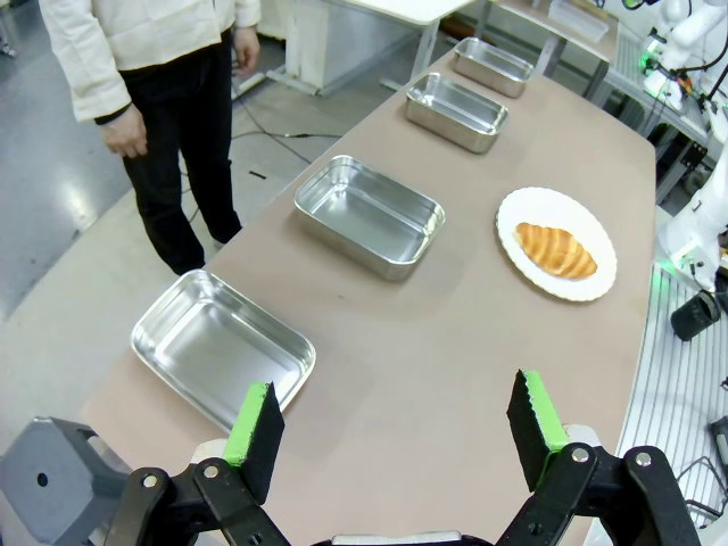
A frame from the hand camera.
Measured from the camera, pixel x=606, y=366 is 51.9 cm away.
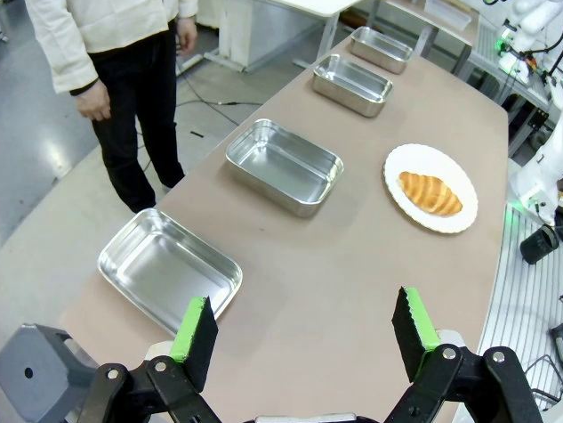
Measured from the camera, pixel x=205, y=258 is 45.9 cm away.
